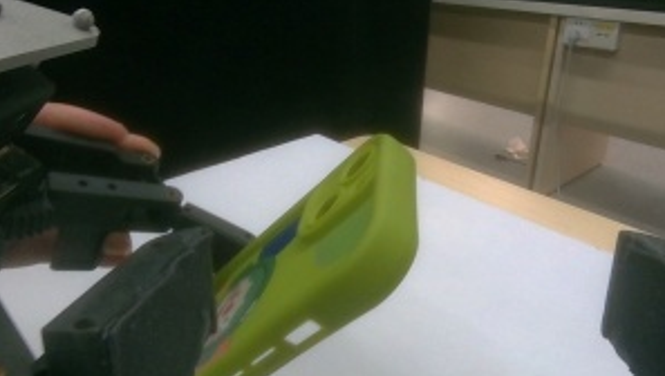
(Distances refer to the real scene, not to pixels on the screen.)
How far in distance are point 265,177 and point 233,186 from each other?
0.037 metres

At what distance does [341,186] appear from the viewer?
16.0cm

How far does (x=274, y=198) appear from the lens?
20.02 inches

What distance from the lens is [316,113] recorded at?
168.6cm

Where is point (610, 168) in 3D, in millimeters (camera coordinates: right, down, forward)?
(1230, -86, 2081)

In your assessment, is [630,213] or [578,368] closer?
[578,368]

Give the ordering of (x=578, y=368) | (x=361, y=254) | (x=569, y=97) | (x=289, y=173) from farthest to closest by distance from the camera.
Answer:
(x=569, y=97) > (x=289, y=173) > (x=578, y=368) > (x=361, y=254)

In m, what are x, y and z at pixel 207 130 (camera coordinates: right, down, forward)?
(-0.339, -0.153, 1.365)

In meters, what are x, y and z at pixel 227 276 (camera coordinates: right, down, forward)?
(-0.043, 0.037, 0.203)

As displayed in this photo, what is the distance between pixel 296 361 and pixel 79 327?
0.258 metres

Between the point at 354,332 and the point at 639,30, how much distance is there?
148.9 cm

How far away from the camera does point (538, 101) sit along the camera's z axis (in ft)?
5.602

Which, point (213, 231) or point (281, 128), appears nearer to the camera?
point (213, 231)

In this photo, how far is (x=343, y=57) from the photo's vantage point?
5.317ft

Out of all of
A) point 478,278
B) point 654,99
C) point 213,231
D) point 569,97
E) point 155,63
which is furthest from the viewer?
point 569,97

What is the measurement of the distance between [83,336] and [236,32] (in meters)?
1.391

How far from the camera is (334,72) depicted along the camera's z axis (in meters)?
1.664

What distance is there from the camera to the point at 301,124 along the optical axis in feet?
5.433

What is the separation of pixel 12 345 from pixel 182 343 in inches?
3.21

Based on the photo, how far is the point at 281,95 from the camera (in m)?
1.550

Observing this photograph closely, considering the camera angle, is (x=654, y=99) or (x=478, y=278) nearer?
(x=478, y=278)

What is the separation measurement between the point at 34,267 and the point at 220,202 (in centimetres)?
16.8

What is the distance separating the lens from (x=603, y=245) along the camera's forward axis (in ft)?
1.437
